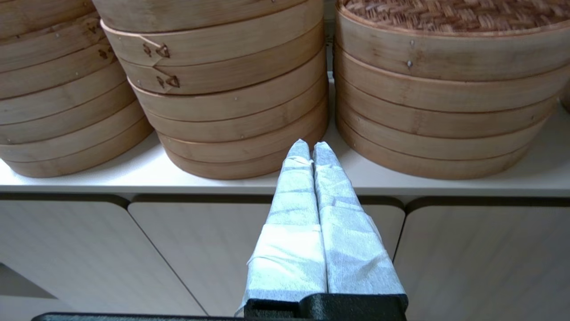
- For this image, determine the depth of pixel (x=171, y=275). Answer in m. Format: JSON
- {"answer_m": 0.65}
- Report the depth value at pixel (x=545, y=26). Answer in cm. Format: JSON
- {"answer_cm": 25}
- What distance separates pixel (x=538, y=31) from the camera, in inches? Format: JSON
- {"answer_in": 10}
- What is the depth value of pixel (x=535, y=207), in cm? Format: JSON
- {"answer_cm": 35}
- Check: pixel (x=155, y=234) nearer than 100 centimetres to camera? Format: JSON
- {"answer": true}
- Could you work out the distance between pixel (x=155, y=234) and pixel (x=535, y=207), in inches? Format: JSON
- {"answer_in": 22}
